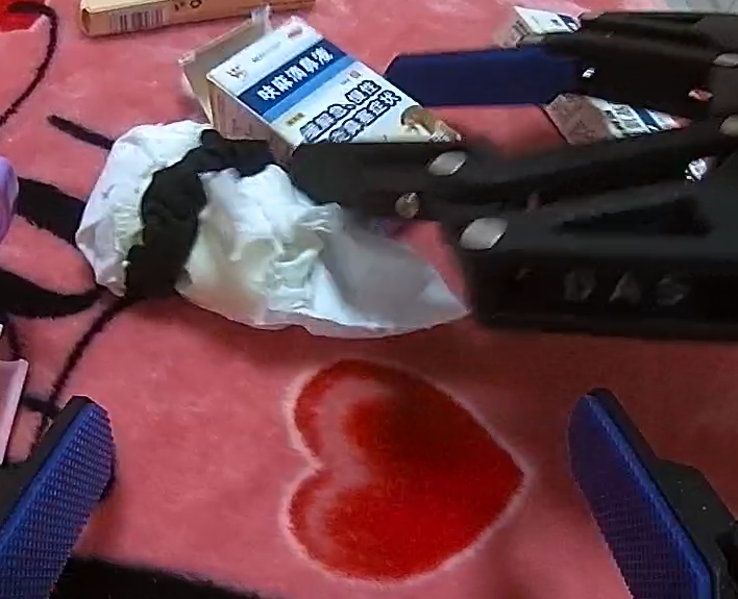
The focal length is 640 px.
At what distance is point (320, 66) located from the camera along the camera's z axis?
17.8cm

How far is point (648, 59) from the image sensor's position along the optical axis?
15.2 cm

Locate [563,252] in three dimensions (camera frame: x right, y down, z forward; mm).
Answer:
(31, -7, 99)

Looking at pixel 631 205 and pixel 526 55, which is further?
pixel 526 55

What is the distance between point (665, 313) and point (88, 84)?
0.602ft

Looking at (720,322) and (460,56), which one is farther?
(460,56)

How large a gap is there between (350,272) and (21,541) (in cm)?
9.7

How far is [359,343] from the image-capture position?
168mm

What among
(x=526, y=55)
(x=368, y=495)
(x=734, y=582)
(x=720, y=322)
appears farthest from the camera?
(x=526, y=55)

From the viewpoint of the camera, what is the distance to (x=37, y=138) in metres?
0.175

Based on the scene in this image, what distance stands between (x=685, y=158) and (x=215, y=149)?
10.8 cm

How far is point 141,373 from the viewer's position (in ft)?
0.496

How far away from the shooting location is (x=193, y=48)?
0.680 ft

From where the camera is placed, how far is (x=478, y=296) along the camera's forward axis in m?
0.111

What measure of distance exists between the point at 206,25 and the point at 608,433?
7.63 inches

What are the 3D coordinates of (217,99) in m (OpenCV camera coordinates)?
(-0.044, -0.057, 0.175)

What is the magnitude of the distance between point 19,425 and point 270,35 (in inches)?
5.22

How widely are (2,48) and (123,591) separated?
184 millimetres

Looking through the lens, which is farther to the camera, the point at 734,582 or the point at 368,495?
the point at 368,495

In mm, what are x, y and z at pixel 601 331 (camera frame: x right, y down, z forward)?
(40, 6, 105)

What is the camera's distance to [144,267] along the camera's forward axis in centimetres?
14.8

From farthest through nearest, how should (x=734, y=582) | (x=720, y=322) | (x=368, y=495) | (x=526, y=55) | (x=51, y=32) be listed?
1. (x=51, y=32)
2. (x=526, y=55)
3. (x=368, y=495)
4. (x=720, y=322)
5. (x=734, y=582)

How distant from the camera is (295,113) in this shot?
0.554 ft
